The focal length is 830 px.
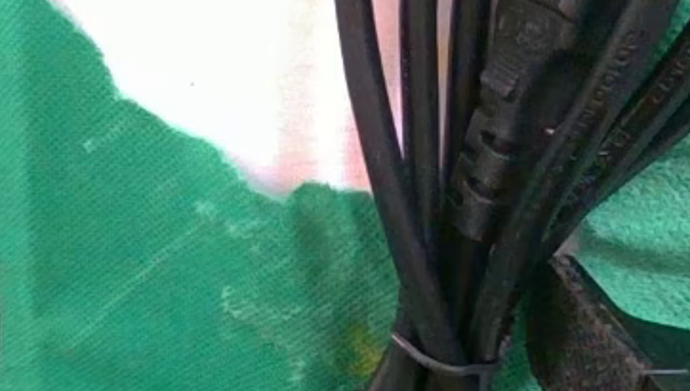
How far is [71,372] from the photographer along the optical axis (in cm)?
20.5

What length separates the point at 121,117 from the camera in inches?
6.82

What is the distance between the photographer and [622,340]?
0.130 metres

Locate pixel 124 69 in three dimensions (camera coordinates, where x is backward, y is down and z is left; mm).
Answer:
(-169, -26, 46)

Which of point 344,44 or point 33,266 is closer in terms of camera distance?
point 344,44

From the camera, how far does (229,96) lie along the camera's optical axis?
16.6 cm

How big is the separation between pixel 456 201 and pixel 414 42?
2.7cm

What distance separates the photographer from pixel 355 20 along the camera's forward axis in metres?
0.140

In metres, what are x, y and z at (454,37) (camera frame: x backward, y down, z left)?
(-0.145, -0.026, -0.018)

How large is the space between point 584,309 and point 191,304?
0.287 ft

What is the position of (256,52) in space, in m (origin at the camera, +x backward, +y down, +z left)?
(-0.161, -0.028, 0.017)

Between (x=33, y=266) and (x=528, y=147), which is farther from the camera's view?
(x=33, y=266)

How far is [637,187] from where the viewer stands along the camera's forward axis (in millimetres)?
154

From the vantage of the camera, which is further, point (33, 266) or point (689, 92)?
point (33, 266)

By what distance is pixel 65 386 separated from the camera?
20.7 centimetres

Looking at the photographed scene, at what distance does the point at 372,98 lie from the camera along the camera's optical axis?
0.141 meters

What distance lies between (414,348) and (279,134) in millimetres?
50

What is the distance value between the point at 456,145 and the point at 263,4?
4.5 cm

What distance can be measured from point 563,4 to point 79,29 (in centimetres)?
9.5

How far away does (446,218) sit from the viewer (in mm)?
147

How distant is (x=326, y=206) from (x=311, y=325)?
0.093 feet
